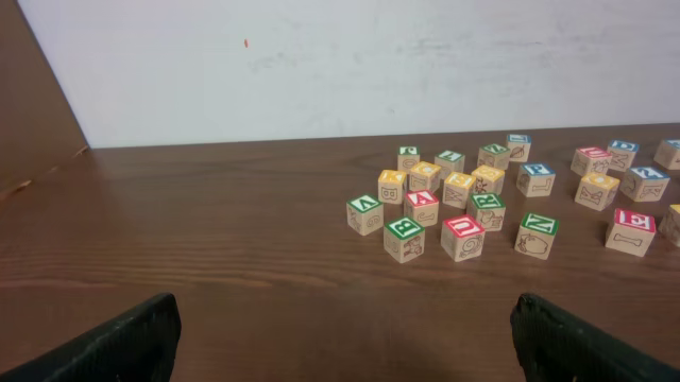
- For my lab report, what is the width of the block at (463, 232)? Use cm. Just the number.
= 4.3
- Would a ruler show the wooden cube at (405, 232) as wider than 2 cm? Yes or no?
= Yes
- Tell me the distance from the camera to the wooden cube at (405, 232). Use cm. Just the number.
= 33.0
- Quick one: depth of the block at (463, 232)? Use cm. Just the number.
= 32.4
